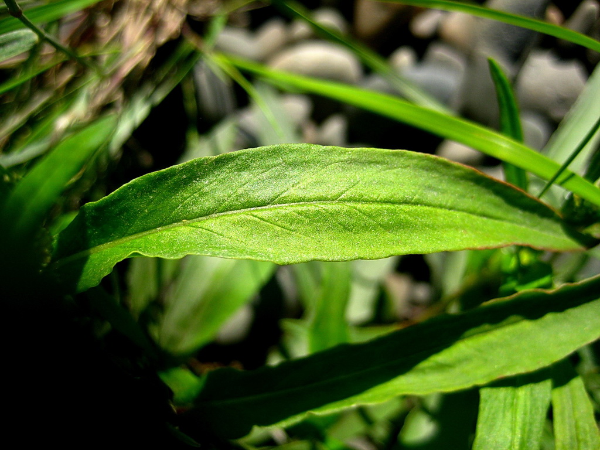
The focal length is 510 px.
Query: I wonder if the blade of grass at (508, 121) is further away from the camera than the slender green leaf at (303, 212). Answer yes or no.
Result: Yes
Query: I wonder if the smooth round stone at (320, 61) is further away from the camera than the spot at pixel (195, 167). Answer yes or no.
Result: Yes
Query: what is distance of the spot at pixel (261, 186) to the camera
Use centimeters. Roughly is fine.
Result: 8 centimeters
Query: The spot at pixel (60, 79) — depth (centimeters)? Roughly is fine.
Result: 14 centimeters
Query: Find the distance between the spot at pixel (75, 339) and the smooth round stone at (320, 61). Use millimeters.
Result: 131 millimeters
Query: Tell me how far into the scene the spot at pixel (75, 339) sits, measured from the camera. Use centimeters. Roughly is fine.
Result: 8 centimeters
